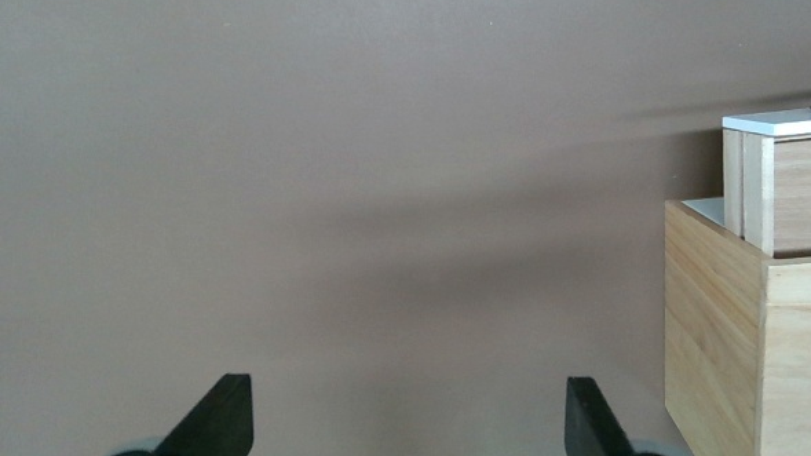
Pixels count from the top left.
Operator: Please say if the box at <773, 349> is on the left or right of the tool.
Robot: right
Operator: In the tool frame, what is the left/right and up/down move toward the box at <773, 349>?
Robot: 25.3 cm to the right, 7.8 cm down
